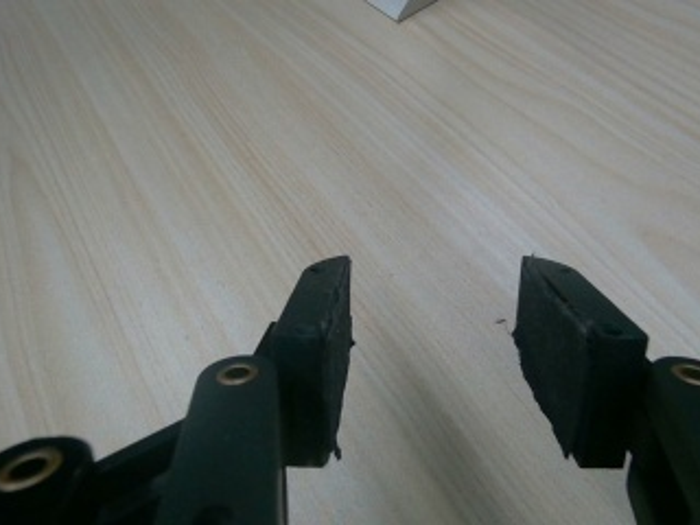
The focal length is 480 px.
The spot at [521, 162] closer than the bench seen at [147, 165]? Yes.
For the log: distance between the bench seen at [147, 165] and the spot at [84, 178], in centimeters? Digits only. 2.7
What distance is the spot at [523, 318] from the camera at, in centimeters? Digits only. 9.3
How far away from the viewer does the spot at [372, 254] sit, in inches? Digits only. 6.6
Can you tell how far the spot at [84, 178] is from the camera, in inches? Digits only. 8.2
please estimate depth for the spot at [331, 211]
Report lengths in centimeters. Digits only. 18.0
